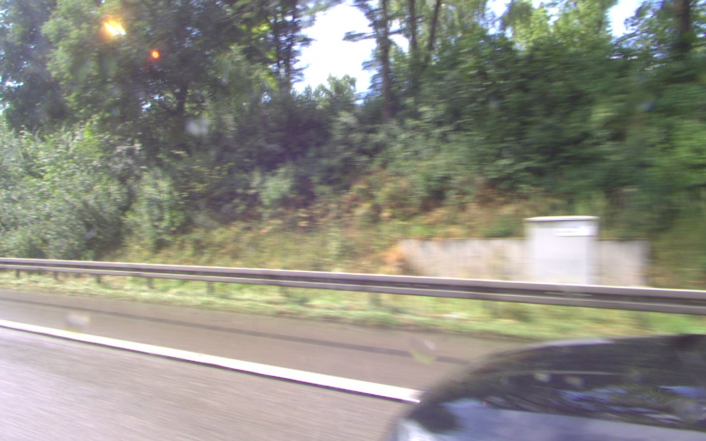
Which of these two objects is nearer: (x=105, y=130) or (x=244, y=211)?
(x=244, y=211)

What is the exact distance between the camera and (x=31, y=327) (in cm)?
750

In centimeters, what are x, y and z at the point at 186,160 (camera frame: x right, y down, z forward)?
(-610, -210, 1790)

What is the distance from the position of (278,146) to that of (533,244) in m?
9.90

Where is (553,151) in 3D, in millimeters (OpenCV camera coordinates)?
(4703, -1575, 12142)

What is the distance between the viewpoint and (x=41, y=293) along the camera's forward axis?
11813mm

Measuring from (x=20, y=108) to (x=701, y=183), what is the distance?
1169 inches

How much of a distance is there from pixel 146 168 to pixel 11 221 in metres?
7.27

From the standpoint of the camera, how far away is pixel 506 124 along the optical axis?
13743 mm

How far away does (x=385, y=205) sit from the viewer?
1391cm

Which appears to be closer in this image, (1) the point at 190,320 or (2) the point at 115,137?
(1) the point at 190,320

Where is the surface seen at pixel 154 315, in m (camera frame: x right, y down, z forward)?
(-3.65, 1.67, 8.89)

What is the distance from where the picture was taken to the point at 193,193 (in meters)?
17.3

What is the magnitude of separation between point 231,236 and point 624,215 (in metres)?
10.1

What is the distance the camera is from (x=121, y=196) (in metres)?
17.7

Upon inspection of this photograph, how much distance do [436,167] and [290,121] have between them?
6.45 m

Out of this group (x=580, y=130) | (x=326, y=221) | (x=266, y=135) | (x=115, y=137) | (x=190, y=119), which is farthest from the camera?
(x=115, y=137)

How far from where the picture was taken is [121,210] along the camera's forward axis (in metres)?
17.9

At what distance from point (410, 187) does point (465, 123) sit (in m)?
2.79

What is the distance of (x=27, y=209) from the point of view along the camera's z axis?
1866 cm

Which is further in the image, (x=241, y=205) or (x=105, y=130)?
(x=105, y=130)

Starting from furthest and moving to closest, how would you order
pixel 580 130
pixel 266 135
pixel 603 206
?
pixel 266 135 > pixel 580 130 > pixel 603 206

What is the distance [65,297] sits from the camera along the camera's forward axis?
11345 mm
